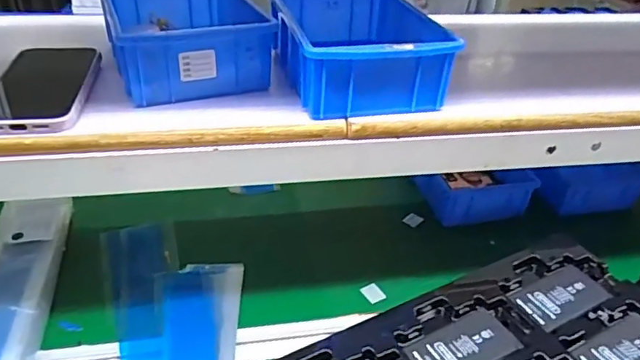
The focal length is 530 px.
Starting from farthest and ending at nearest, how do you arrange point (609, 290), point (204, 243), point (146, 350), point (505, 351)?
point (204, 243), point (146, 350), point (609, 290), point (505, 351)

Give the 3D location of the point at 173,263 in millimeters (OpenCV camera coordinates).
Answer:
(-169, 96, 611)

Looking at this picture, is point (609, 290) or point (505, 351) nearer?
point (505, 351)

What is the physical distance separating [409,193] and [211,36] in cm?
39.4

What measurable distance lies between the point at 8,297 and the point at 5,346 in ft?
0.201

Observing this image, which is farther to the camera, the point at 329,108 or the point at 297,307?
the point at 297,307

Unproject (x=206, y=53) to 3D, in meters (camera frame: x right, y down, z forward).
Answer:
(-0.095, -0.106, 0.436)

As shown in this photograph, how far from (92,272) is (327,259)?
0.889 ft

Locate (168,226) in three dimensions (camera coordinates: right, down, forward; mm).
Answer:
(-187, 56, 649)

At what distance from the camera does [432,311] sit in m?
0.421

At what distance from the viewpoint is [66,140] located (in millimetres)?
397

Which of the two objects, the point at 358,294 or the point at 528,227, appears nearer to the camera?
the point at 358,294

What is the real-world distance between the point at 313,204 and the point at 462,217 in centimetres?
19.9

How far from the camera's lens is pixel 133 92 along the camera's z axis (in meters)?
0.429

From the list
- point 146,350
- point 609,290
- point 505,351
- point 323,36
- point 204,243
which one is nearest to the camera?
point 505,351

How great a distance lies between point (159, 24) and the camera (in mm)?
558

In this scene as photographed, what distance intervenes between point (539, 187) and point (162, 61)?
0.520 metres

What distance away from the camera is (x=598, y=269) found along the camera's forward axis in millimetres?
469

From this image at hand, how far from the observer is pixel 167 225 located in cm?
65.0

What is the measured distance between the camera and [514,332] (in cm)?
41.1

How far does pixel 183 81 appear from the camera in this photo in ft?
1.440

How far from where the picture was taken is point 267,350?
523 mm

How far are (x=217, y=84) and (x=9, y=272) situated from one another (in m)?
0.306
